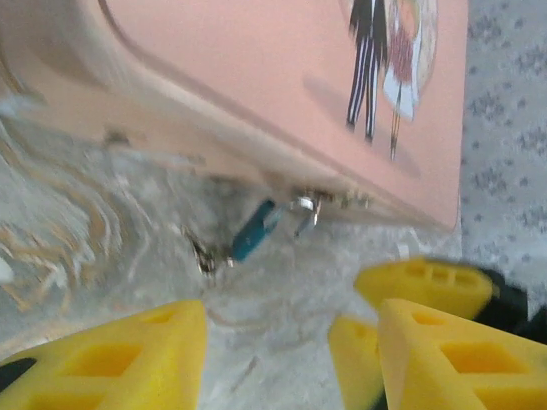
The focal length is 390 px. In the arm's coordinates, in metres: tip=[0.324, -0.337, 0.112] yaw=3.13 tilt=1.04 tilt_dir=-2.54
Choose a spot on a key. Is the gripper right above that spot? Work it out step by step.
Key: pixel (201, 255)
Going straight down, the gripper lands at: (89, 276)
Error right in the picture ≈ 0.056 m
Error up in the picture ≈ 0.003 m
Picture right, in the arm's axes = (cos(yaw), sin(yaw)) = (cos(3.13), sin(3.13)) = (-1.000, 0.012)
Picture up, in the arm's axes = (-sin(yaw), cos(yaw)) = (-0.012, -1.000)
Move = error right * picture right + error up * picture up = 0.056 * (-1.000, 0.012) + 0.003 * (-0.012, -1.000) = (-0.056, -0.002) m
Goal = tip + move = (0.324, -0.337) + (-0.056, -0.002) = (0.268, -0.339) m
Distance to move = sqrt((-0.056)^2 + (-0.002)^2) = 0.056 m
Lined up (within 0.02 m)? 0.056 >= 0.02, so no
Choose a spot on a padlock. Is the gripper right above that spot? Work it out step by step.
Padlock: pixel (256, 230)
Going straight down, the gripper lands at: (89, 276)
Error right in the picture ≈ 0.064 m
Error up in the picture ≈ 0.016 m
Picture right, in the arm's axes = (cos(yaw), sin(yaw)) = (cos(3.13), sin(3.13)) = (-1.000, 0.012)
Picture up, in the arm's axes = (-sin(yaw), cos(yaw)) = (-0.012, -1.000)
Move = error right * picture right + error up * picture up = 0.064 * (-1.000, 0.012) + 0.016 * (-0.012, -1.000) = (-0.064, -0.015) m
Goal = tip + move = (0.324, -0.337) + (-0.064, -0.015) = (0.260, -0.352) m
Distance to move = sqrt((-0.064)^2 + (-0.015)^2) = 0.066 m
Lined up (within 0.02 m)? 0.066 >= 0.02, so no
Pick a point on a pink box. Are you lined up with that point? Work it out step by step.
Pink box: pixel (261, 33)
Going straight down, the gripper lands at: (89, 276)
Error right in the picture ≈ -0.002 m
Error up in the picture ≈ 0.072 m
Picture right, in the arm's axes = (cos(yaw), sin(yaw)) = (cos(3.13), sin(3.13)) = (-1.000, 0.012)
Picture up, in the arm's axes = (-sin(yaw), cos(yaw)) = (-0.012, -1.000)
Move = error right * picture right + error up * picture up = -0.002 * (-1.000, 0.012) + 0.072 * (-0.012, -1.000) = (0.001, -0.072) m
Goal = tip + move = (0.324, -0.337) + (0.001, -0.072) = (0.325, -0.409) m
Distance to move = sqrt(0.001^2 + (-0.072)^2) = 0.072 m
Lined up (within 0.02 m)? 0.072 >= 0.02, so no
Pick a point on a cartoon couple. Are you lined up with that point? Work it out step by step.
Cartoon couple: pixel (382, 33)
Going straight down, the gripper lands at: (89, 276)
Error right in the picture ≈ 0.072 m
Error up in the picture ≈ 0.098 m
Picture right, in the arm's axes = (cos(yaw), sin(yaw)) = (cos(3.13), sin(3.13)) = (-1.000, 0.012)
Picture up, in the arm's axes = (-sin(yaw), cos(yaw)) = (-0.012, -1.000)
Move = error right * picture right + error up * picture up = 0.072 * (-1.000, 0.012) + 0.098 * (-0.012, -1.000) = (-0.073, -0.097) m
Goal = tip + move = (0.324, -0.337) + (-0.073, -0.097) = (0.251, -0.434) m
Distance to move = sqrt((-0.073)^2 + (-0.097)^2) = 0.121 m
Lined up (within 0.02 m)? 0.121 >= 0.02, so no
